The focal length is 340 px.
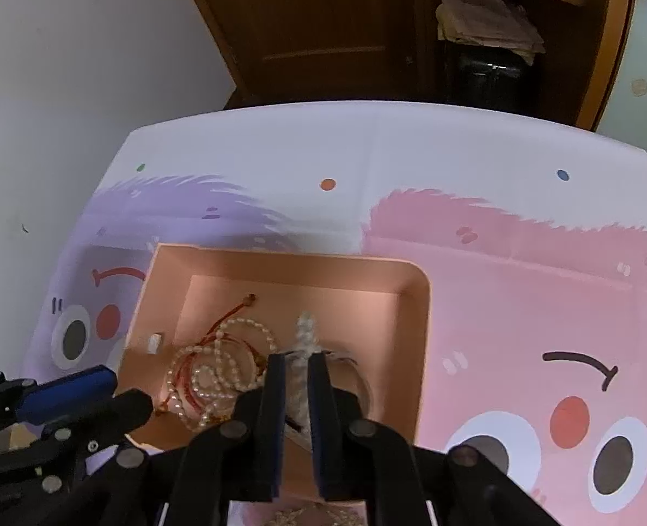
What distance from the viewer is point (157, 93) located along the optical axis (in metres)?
0.947

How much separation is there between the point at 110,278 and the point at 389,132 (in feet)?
0.963

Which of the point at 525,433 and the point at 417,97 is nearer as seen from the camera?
the point at 525,433

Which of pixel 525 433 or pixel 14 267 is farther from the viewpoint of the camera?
pixel 14 267

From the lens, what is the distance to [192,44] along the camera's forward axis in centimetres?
105.7

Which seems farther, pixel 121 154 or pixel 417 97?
pixel 417 97

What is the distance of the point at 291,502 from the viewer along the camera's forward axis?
0.538 feet

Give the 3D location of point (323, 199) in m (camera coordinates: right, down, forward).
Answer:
(0.000, -0.050, 0.261)

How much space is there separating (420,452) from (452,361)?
0.424 feet

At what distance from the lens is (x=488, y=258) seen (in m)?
0.213

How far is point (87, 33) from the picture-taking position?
603mm

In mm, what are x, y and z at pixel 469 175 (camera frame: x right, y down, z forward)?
(120, -71, 246)

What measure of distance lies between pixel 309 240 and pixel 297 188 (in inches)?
2.08

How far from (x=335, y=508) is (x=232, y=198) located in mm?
252

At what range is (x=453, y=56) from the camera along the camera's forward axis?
2.627ft

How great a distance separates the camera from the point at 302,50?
1221 millimetres

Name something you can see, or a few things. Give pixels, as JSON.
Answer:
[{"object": "pale bead bracelet", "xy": [306, 332]}]

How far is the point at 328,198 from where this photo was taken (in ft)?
0.854
